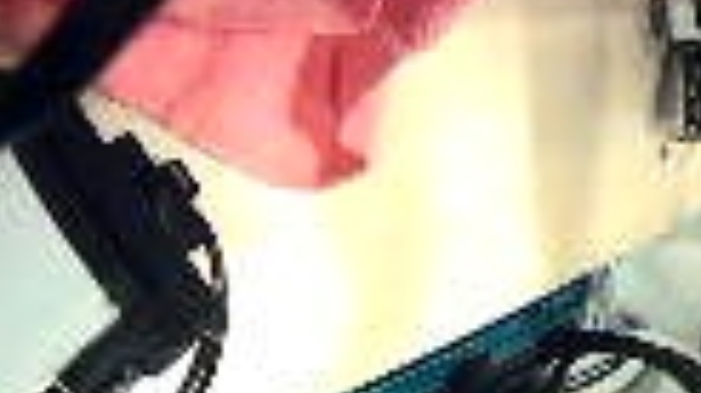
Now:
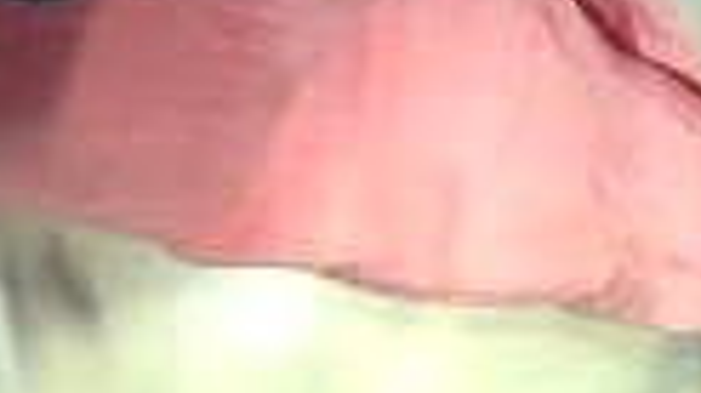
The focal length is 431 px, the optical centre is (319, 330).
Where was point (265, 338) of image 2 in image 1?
out of view
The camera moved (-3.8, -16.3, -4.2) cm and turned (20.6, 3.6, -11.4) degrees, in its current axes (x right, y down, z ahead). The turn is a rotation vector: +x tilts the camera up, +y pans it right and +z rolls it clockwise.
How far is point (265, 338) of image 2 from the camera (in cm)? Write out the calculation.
Same point in image 1: out of view, so can't triangulate
Depth by eye ≈ 15.3 cm
